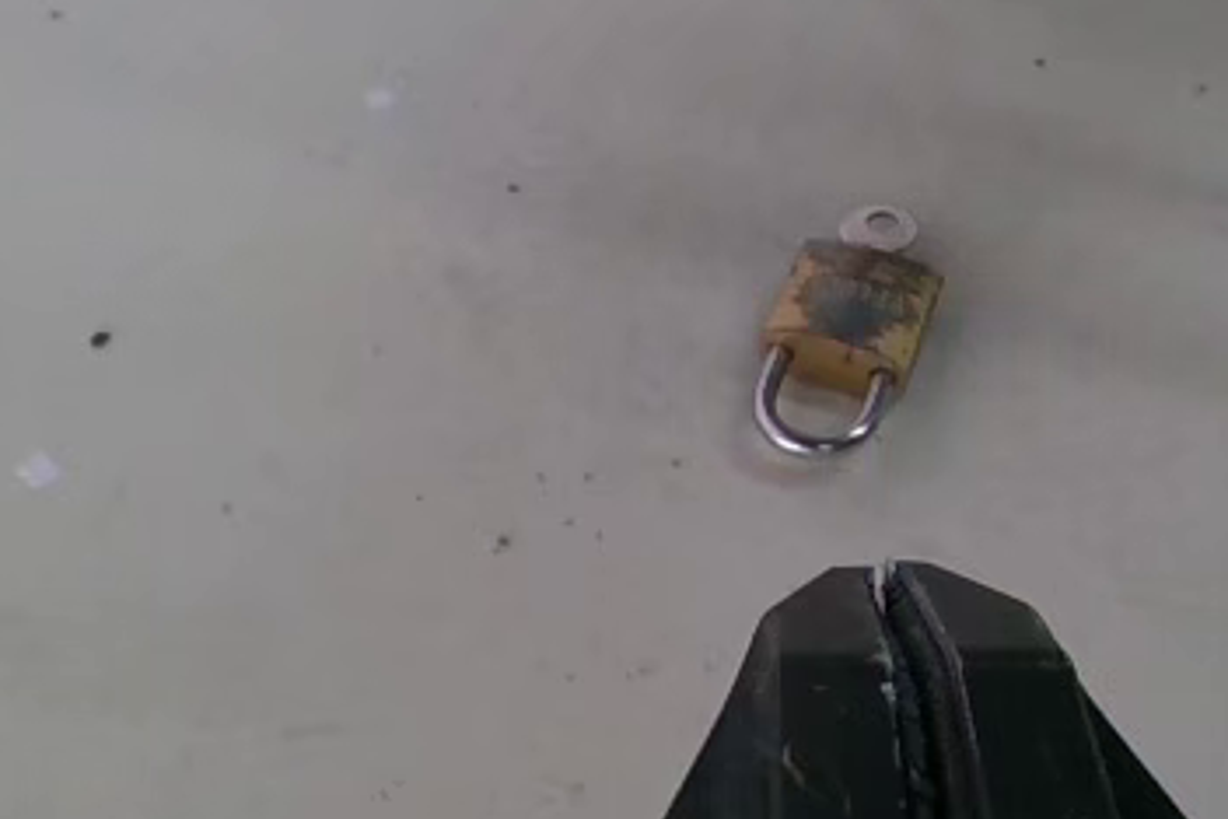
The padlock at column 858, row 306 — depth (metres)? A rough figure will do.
0.22 m
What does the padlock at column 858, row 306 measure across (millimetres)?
24 mm
